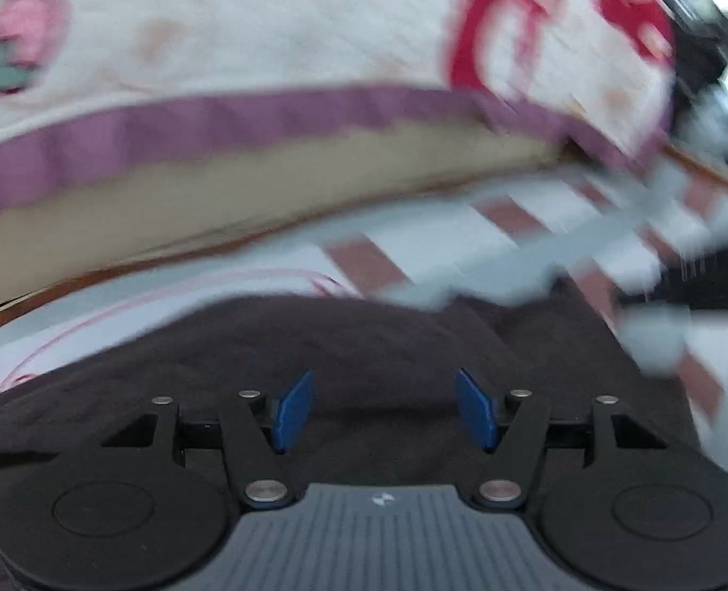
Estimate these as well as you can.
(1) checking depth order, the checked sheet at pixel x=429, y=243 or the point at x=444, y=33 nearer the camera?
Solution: the point at x=444, y=33
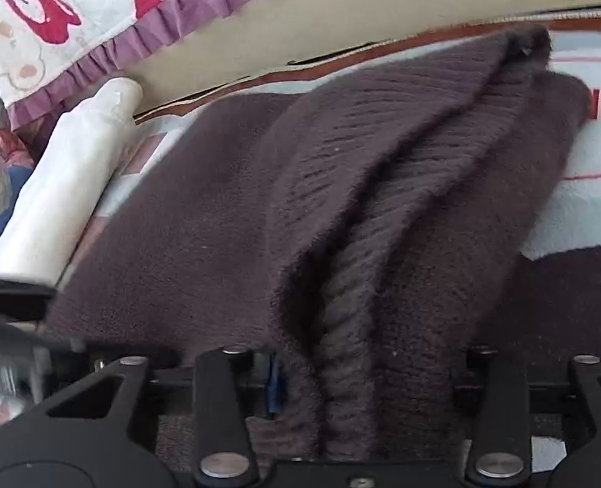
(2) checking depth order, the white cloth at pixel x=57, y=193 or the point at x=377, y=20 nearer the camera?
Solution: the point at x=377, y=20
